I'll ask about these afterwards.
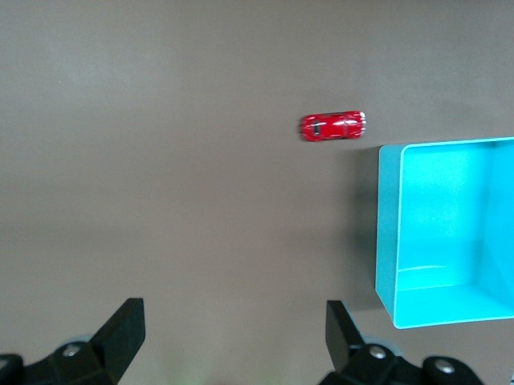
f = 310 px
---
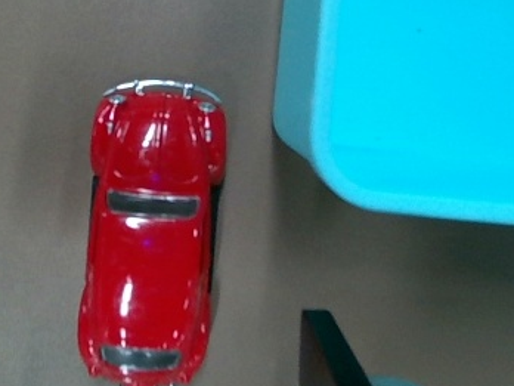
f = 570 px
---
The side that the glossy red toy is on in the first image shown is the right.
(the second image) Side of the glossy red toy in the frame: left.
